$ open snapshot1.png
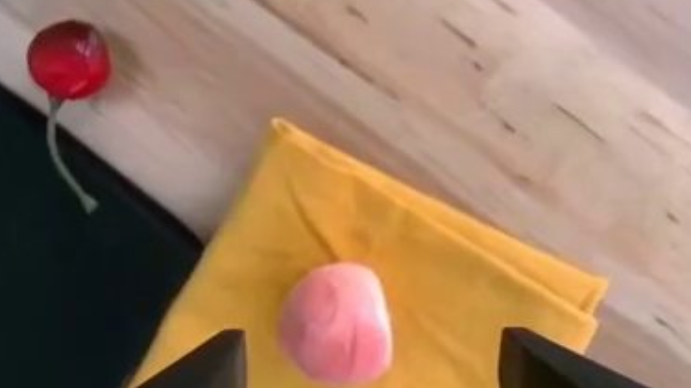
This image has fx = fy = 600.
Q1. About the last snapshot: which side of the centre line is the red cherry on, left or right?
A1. left

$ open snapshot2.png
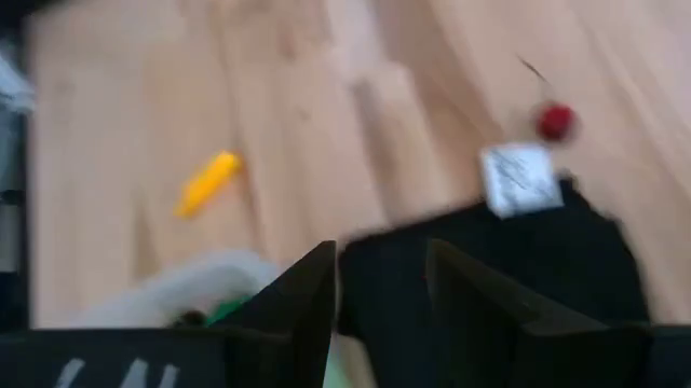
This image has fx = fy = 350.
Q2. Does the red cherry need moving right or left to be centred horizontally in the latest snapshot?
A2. left

